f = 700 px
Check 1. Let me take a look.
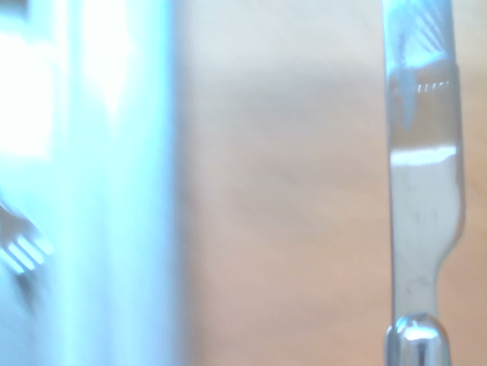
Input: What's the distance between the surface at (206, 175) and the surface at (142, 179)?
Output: 20 millimetres
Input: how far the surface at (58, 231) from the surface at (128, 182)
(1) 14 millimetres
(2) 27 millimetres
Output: (2)
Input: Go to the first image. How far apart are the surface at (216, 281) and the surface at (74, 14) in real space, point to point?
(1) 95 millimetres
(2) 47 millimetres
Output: (1)
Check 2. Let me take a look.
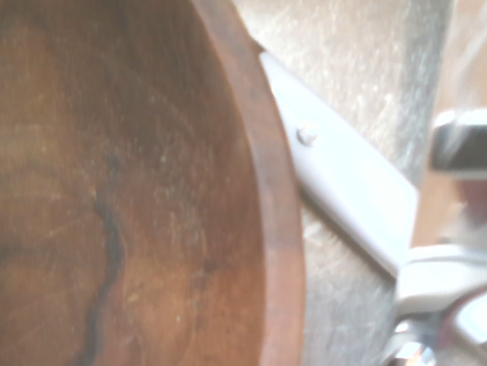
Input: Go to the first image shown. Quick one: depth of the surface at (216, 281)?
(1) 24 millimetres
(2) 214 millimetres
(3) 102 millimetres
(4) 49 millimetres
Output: (2)
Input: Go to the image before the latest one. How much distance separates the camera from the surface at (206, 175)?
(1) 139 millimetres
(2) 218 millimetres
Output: (2)
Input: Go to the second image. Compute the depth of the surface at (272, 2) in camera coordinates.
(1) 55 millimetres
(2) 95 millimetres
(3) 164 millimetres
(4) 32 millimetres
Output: (3)
